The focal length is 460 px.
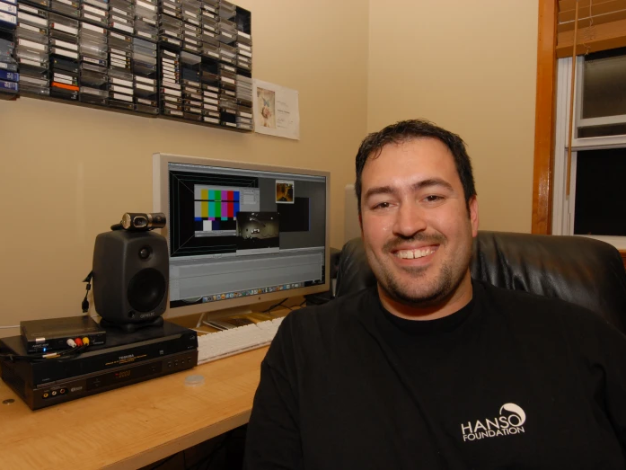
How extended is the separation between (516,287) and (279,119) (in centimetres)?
124

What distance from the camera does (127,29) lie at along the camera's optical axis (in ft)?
4.69

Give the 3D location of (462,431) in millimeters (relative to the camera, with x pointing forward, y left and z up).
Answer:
(818, -261, -345)

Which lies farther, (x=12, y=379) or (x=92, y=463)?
(x=12, y=379)

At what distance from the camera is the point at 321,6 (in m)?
2.20

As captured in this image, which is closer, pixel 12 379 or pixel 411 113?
pixel 12 379

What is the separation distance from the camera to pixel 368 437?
32.7 inches

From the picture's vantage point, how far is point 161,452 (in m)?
0.80

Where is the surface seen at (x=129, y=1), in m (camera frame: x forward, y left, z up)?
(1.44, 0.57, 0.73)

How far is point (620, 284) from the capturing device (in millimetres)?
1108

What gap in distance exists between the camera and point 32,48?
1234mm

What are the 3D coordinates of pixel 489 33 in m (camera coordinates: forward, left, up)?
(2.13, -0.80, 0.92)

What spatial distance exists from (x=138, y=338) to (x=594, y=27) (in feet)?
6.91

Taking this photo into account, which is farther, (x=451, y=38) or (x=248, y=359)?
(x=451, y=38)

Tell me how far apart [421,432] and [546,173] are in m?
1.56

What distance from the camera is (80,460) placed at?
2.42 feet

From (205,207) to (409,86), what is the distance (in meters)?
1.44

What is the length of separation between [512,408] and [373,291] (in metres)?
0.38

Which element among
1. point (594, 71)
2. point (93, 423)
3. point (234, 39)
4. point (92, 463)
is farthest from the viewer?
point (594, 71)

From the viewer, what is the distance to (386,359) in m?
0.93

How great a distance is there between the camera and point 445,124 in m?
2.27

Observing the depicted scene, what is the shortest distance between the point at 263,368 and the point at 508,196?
158 centimetres

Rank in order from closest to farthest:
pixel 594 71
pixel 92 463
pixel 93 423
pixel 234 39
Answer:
pixel 92 463 < pixel 93 423 < pixel 234 39 < pixel 594 71
